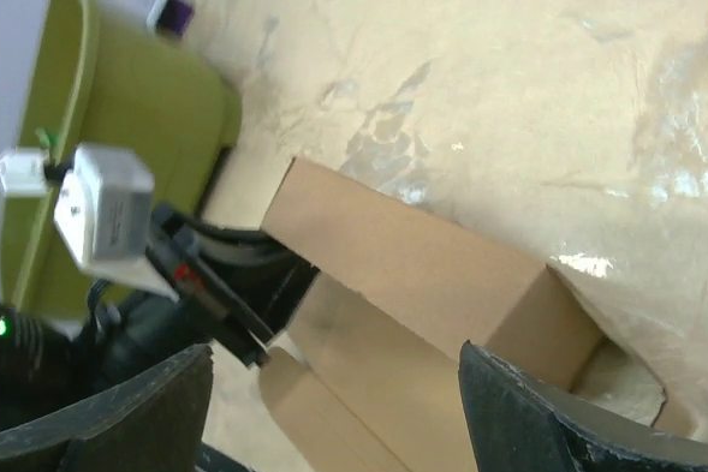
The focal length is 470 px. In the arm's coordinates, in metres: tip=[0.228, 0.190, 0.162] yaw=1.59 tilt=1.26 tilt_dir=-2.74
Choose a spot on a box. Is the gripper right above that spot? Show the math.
Box: pixel (412, 285)
Where the gripper would land: (555, 368)
Error right in the image ≈ -0.016 m
Error up in the image ≈ 0.033 m
Image right, in the arm's axes = (cos(yaw), sin(yaw)) = (cos(1.59), sin(1.59)) = (-0.019, 1.000)
Image up, in the arm's axes = (-sin(yaw), cos(yaw)) = (-1.000, -0.019)
Move = error right × image right + error up × image up = -0.016 × (-0.019, 1.000) + 0.033 × (-1.000, -0.019) = (-0.033, -0.017) m
Target = tip + move = (0.228, 0.190) + (-0.033, -0.017) = (0.195, 0.173) m
Distance to move = √((-0.033)² + (-0.017)²) = 0.037 m
Lined up (within 0.02 m)? 0.037 ≥ 0.02, so no
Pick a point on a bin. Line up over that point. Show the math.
Bin: pixel (113, 83)
Where the gripper would land: (555, 368)
Error right in the image ≈ -0.295 m
Error up in the image ≈ 0.256 m
Image right, in the arm's axes = (cos(yaw), sin(yaw)) = (cos(1.59), sin(1.59)) = (-0.019, 1.000)
Image up, in the arm's axes = (-sin(yaw), cos(yaw)) = (-1.000, -0.019)
Move = error right × image right + error up × image up = -0.295 × (-0.019, 1.000) + 0.256 × (-1.000, -0.019) = (-0.250, -0.300) m
Target = tip + move = (0.228, 0.190) + (-0.250, -0.300) = (-0.022, -0.110) m
Distance to move = √((-0.250)² + (-0.300)²) = 0.391 m
Lined up before the move (within 0.02 m)? 0.391 ≥ 0.02, so no
